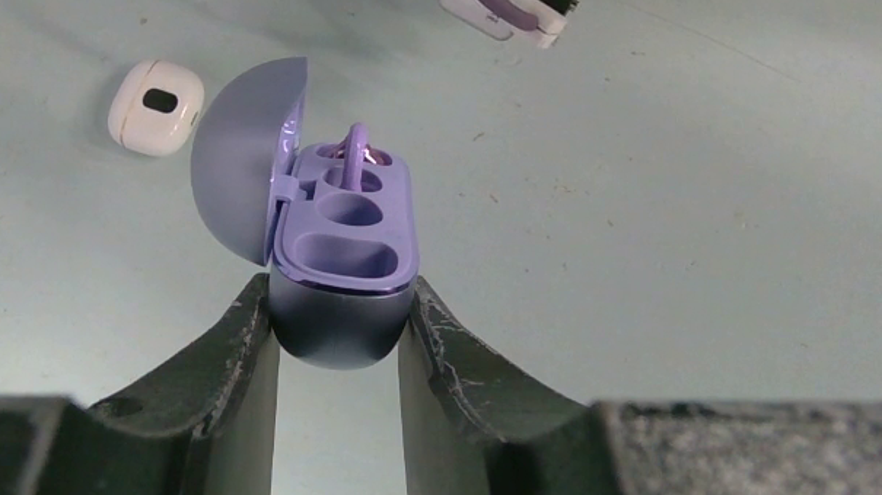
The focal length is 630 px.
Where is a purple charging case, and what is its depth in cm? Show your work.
Location: (308, 223)
Edges: (234, 81), (397, 341)
Size in the image = √((397 - 234)² + (341 - 81)²) = 307 px
True size ≈ 6.0 cm
Depth = focal length × true size / size in the image = 630 × 6.0 / 307 = 12.3 cm
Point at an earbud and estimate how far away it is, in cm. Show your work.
Location: (156, 104)
Edges: (136, 151), (175, 64)
Size in the image = √((175 - 136)² + (151 - 64)²) = 95 px
True size ≈ 5.3 cm
Depth = focal length × true size / size in the image = 630 × 5.3 / 95 = 35.1 cm
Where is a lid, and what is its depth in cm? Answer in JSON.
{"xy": [247, 136], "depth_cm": 11.3}
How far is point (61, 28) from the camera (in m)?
0.38
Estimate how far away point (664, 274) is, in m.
0.33
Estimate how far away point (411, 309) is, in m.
0.12
